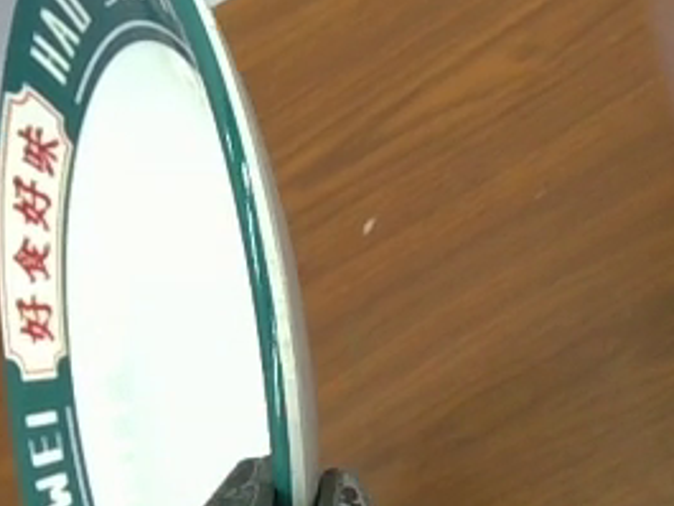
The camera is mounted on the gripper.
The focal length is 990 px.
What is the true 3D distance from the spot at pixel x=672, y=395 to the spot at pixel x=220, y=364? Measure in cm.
27.8 cm

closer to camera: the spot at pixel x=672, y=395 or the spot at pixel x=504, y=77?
The spot at pixel x=672, y=395

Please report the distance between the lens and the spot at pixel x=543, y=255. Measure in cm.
46.4 cm

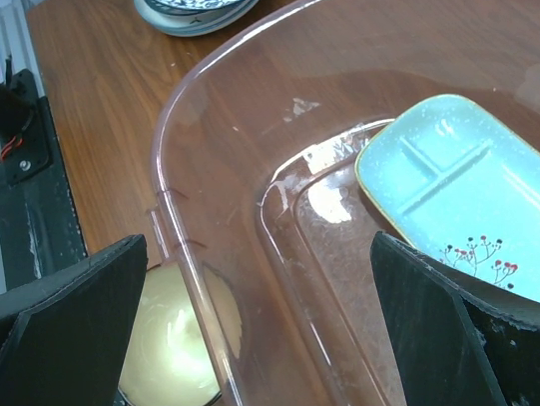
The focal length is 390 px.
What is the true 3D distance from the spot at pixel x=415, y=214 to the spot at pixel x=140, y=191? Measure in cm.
31.3 cm

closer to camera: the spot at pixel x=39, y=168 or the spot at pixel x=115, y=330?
The spot at pixel x=115, y=330

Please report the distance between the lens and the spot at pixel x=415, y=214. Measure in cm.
36.4 cm

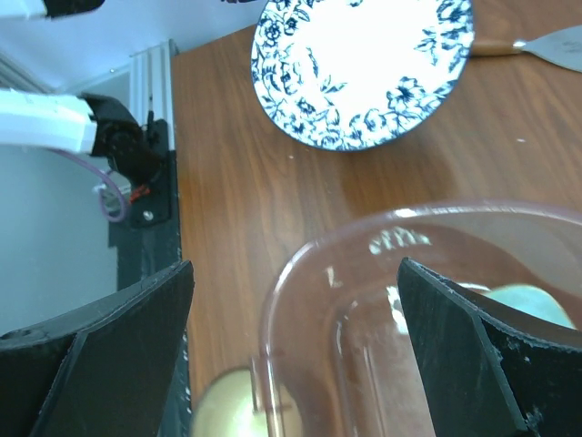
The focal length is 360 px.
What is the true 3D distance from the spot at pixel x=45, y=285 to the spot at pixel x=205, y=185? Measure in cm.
31.4 cm

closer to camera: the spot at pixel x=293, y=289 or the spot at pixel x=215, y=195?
The spot at pixel x=293, y=289

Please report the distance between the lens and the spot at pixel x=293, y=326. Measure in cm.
33.8 cm

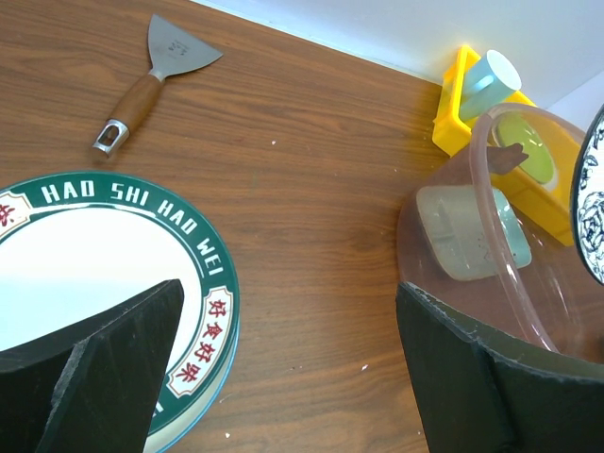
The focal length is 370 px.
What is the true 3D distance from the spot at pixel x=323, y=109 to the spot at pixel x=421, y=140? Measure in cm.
18.5 cm

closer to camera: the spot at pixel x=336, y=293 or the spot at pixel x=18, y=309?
The spot at pixel x=18, y=309

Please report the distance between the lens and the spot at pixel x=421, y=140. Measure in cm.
59.5 cm

